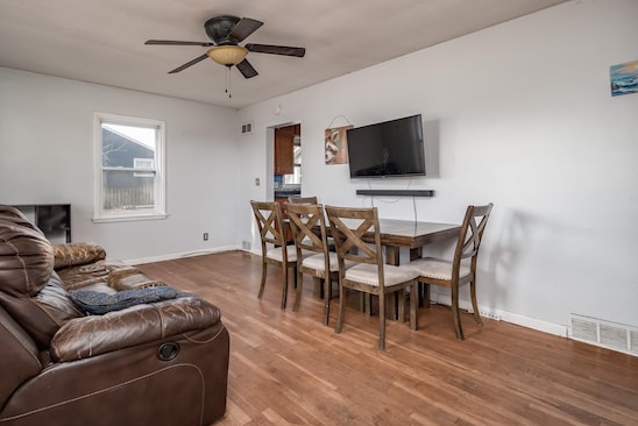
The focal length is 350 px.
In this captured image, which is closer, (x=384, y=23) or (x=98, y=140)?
(x=384, y=23)

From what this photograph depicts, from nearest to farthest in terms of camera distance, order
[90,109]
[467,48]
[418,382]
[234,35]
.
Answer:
[418,382]
[234,35]
[467,48]
[90,109]

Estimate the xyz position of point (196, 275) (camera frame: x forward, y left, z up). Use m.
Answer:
(4.28, 1.54, -0.78)

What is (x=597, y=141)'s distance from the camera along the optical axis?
252 cm

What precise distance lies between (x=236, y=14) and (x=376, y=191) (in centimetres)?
221

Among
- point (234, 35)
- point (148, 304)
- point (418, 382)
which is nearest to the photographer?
point (148, 304)

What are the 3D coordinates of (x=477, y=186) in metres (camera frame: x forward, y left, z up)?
(3.15, -1.42, 0.24)

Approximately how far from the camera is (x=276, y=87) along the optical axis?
4.73 meters

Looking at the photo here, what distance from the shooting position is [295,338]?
8.44 feet

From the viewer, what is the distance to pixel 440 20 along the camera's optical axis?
9.46 ft

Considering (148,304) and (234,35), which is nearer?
(148,304)

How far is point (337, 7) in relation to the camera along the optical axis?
264 cm

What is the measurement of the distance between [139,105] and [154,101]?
0.23m

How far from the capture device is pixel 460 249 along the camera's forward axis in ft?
8.21

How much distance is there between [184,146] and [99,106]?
125 cm

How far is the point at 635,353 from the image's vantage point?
2402 mm

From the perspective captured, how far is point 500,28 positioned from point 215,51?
239 cm

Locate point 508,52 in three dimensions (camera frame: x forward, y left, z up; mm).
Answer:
(2925, -1574, 1339)

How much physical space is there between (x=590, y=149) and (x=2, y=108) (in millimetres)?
5748

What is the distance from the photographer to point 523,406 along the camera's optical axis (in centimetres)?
183

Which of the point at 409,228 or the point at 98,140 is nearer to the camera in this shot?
the point at 409,228

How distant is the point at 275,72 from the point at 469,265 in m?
3.01

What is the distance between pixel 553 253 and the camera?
2752mm
